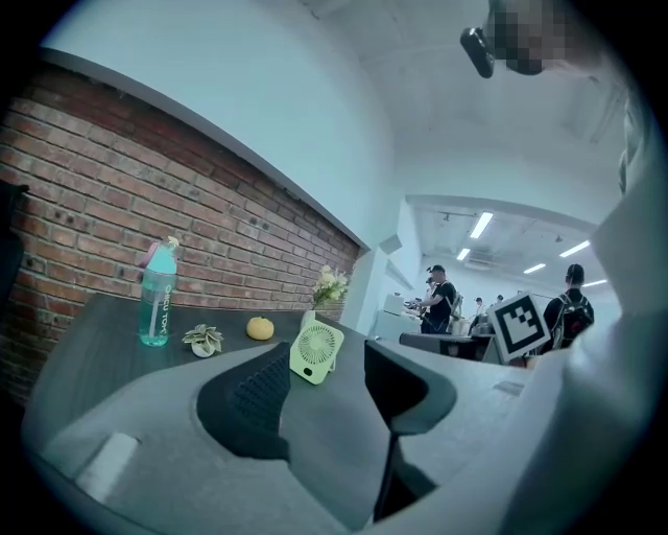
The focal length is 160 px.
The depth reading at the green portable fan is 42 centimetres.
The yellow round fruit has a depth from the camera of 51 centimetres.
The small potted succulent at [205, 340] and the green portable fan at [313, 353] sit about 29 centimetres from each other.
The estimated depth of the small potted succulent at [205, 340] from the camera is 30 centimetres.
